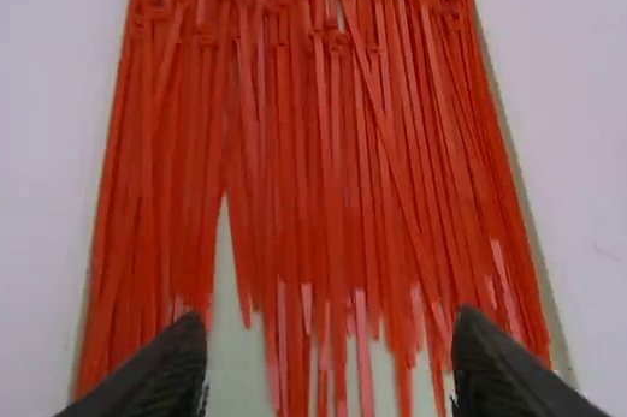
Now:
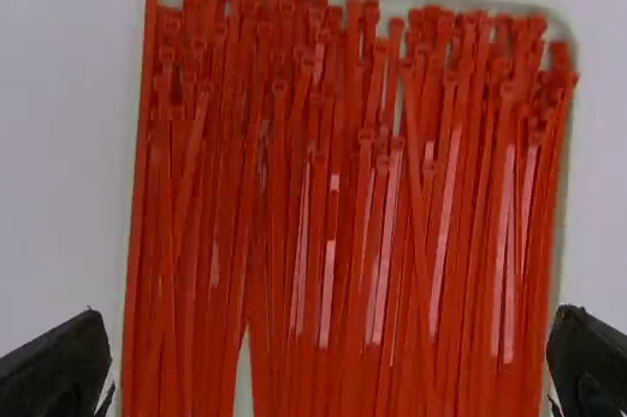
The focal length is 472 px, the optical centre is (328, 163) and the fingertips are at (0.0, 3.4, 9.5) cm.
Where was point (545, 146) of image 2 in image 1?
[463, 29]
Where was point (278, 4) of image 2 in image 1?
out of view
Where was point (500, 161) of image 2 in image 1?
[430, 43]
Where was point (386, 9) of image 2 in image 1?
out of view
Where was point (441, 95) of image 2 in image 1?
[372, 7]
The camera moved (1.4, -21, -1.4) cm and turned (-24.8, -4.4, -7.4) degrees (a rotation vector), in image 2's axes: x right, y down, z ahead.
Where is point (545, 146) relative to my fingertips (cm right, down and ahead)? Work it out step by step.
In image 1: (463, 29)
Lens distortion: small
Without the rotation = (463, 29) rotated by (24.8, 4.4, 7.4) degrees = (582, -221)
Disparity in y = -221 − 146 = -367 px
Pixels from centre = -221 − 163 = -384 px
Depth = (focal length × move down − pixels from centre × move ahead) / disparity = (472 × (-21) − (-384) × (-1.4)) / (-367) = (-9912 − 537.6) / (-367) = -10449.6 / (-367) = 28.5 cm
Right of the camera ≈ 13.3 cm
Down from the camera ≈ -1.0 cm
From the fingertips = (right, down, depth) − fingertips = (13.3, -1.0, 28.5) − (0.0, 3.4, 9.5) = (13.3, -4.4, 19.0) cm
Between the fingers? no
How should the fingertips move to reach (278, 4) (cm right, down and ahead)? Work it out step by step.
In image 1: out of view, so can't triangulate
Depth by eye ≈ 27.6 cm
Right of the camera = (x − centre x) × depth / focal length = (278 − 328) × 27.6 / 472 = -2.9 cm
Down from the camera = (y − centre y) × depth / focal length = (4 − 163) × 27.6 / 472 = -9.3 cm
From the fingertips = (right, down, depth) − fingertips = (-2.9, -9.3, 27.6) − (0.0, 3.4, 9.5) = (-2.9, -12.7, 18.1) cm
Between the fingers? no
